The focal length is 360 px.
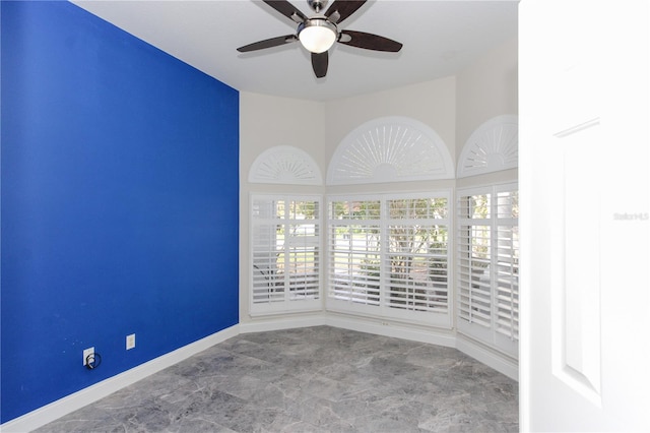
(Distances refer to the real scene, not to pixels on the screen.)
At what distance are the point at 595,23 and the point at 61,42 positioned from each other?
3203 millimetres

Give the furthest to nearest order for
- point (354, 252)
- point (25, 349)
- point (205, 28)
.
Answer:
point (354, 252) > point (205, 28) > point (25, 349)

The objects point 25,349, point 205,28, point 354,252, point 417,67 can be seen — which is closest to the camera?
point 25,349

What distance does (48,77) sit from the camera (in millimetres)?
2512

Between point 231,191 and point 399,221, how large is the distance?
204cm

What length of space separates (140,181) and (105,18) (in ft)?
4.29

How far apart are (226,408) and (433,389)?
1637 millimetres

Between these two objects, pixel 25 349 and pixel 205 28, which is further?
pixel 205 28

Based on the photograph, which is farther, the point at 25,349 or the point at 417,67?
the point at 417,67

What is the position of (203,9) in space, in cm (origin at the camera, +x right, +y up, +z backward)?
(-92, 157, -274)

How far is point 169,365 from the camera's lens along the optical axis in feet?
11.2

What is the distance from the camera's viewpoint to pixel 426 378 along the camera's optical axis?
3.16 meters

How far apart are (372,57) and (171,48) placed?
1896mm

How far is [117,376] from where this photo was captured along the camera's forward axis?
2953 mm

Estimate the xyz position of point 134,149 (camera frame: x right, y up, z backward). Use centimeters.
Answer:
(-166, 58, -314)

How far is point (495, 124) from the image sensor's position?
3352mm

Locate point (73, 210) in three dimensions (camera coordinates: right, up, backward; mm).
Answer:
(-1853, 41, -2660)

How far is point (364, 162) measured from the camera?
14.9 feet

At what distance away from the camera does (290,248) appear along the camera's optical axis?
459 cm

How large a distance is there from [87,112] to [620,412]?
3362 millimetres

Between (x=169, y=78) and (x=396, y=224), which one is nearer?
(x=169, y=78)

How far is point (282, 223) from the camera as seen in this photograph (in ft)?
15.0

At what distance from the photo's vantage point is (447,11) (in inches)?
109
